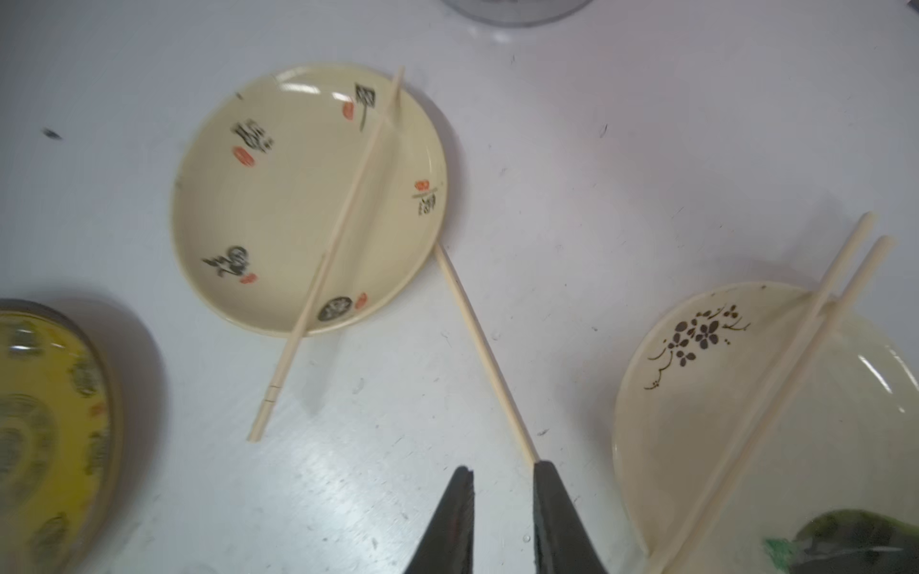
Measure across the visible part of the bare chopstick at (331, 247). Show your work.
True size ~ 23.2 cm
Edges: (253, 441), (404, 69)
Size in the image = sqrt((404 - 253)**2 + (441 - 69)**2) = 401 px
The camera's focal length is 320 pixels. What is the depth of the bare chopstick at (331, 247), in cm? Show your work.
Depth = focal length * true size / size in the image = 320 * 23.2 / 401 = 18.5 cm
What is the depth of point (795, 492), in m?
0.164
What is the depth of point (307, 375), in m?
0.181
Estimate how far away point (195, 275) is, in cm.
17.4
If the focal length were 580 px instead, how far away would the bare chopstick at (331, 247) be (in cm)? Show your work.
Depth = focal length * true size / size in the image = 580 * 23.2 / 401 = 33.6 cm
